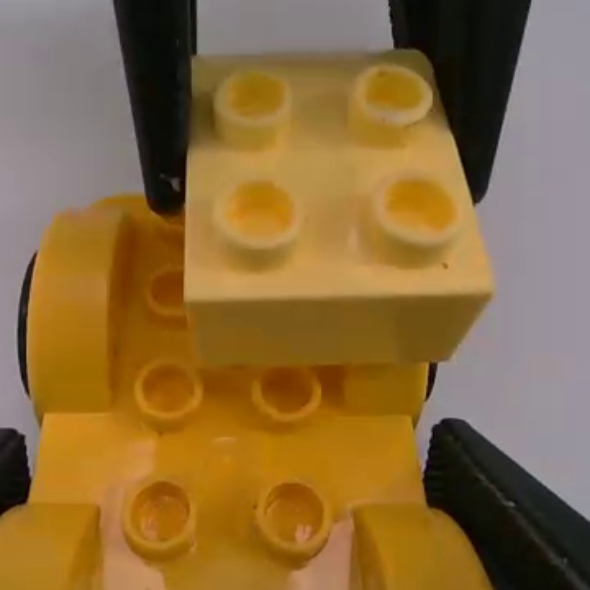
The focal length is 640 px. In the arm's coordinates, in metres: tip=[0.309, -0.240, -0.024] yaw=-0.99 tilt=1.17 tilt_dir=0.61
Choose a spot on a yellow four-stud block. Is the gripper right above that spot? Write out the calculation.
Yellow four-stud block: at (338, 181)
Spot straight below the gripper: (227, 461)
Gap right in the image ≈ 0.016 m
Gap up in the image ≈ 0.017 m
Image right, in the arm's axes = (cos(yaw), sin(yaw)) = (cos(-0.99), sin(-0.99)) = (0.549, -0.836)
Image up, in the arm's axes = (-sin(yaw), cos(yaw)) = (0.836, 0.549)
Move = gap right × image right + gap up × image up = 0.016 × (0.549, -0.836) + 0.017 × (0.836, 0.549) = (0.023, -0.004) m
Goal = tip + move = (0.309, -0.240) + (0.023, -0.004) = (0.332, -0.244) m
Length of the move = √(0.023² + (-0.004)²) = 0.023 m
Lined up (within 0.02 m)? 0.023 ≥ 0.02, so no
